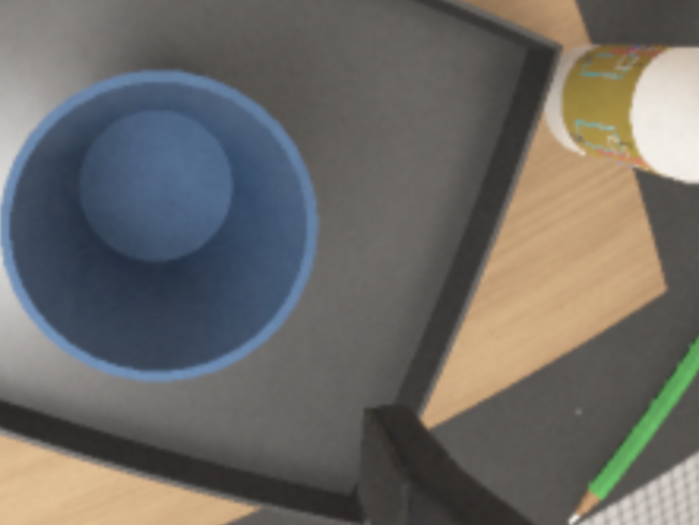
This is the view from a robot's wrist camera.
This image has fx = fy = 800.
In camera coordinates, pixel <412, 150> has a depth of 30.7 cm.
The estimated depth of the pencil at <665, 396> from the camera is 36.6 cm.
The cup at <159, 226> and the pencil at <665, 396> are 24.9 cm apart.
In this photo, of pixel <387, 381> and the bottle at <672, 112>, the one closer to the camera is the bottle at <672, 112>.
Comparing the tray at <52, 11> with pixel <542, 317>, the nearer to the camera is the tray at <52, 11>.
The estimated depth of pixel <124, 251> from the camera is 28.6 cm.
The depth of the cup at <159, 226> is 28.6 cm.
